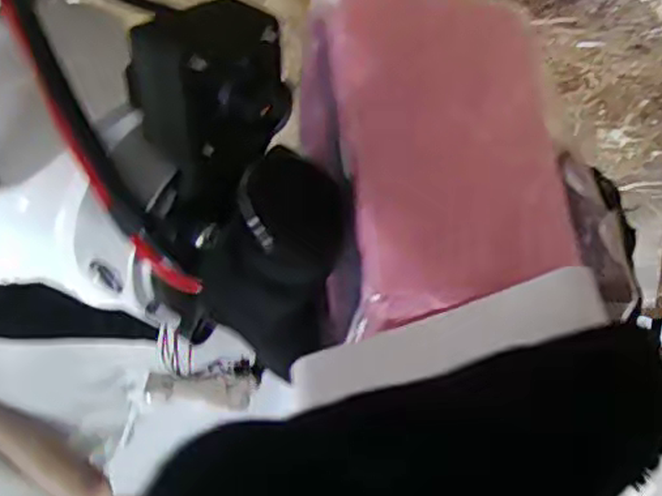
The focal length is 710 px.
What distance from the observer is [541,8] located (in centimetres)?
38.1

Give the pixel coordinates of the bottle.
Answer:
[440, 146]

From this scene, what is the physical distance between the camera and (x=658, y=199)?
0.56m

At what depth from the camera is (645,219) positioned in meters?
0.62

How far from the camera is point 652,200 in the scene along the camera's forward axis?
1.889 feet
